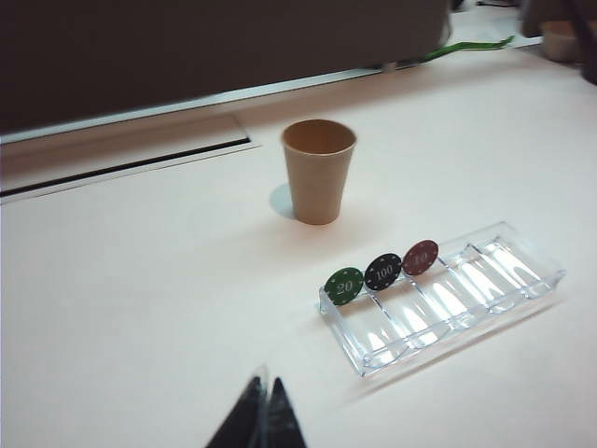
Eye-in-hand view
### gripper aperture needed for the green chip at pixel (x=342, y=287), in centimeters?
3.3

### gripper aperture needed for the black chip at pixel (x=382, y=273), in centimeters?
3.8

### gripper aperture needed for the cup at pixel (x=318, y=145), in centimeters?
5.9

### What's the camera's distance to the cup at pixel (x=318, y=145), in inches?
17.7

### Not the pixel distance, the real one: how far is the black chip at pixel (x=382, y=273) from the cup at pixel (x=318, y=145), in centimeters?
15.8

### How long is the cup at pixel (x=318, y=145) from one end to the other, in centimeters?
10.7

